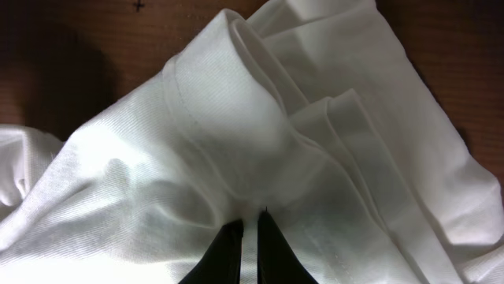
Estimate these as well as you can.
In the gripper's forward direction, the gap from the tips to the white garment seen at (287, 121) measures 24 millimeters.
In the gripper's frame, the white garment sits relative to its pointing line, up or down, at 36 millimeters up.
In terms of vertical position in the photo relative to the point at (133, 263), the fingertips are further up.
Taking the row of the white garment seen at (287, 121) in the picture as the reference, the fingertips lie below it.
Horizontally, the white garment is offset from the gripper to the right.
